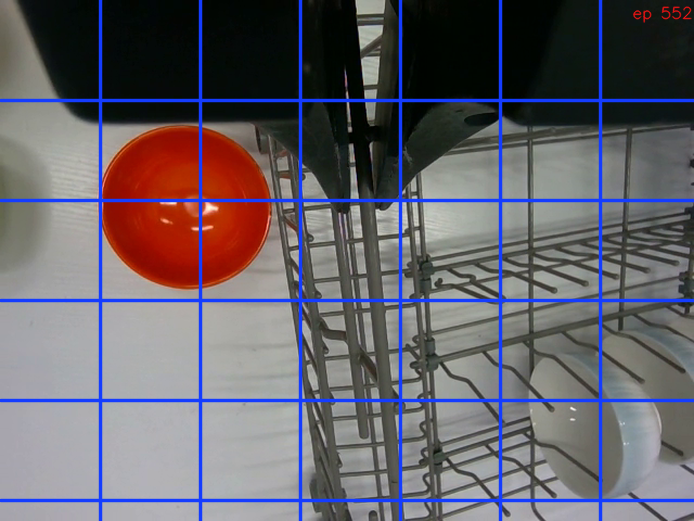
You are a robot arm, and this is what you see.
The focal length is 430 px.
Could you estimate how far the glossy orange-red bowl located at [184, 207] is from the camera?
32.3cm
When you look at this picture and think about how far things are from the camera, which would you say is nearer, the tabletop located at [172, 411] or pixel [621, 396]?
Pixel [621, 396]
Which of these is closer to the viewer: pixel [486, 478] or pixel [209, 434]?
Pixel [209, 434]
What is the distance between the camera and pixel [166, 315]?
34.9cm
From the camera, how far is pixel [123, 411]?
35.4cm
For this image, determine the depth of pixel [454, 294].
40.2cm
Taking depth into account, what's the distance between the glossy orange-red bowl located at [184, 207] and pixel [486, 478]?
40.5cm
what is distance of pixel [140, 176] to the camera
30.3cm
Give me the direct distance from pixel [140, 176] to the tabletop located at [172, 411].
19.9cm
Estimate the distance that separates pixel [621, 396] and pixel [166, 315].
35.8cm
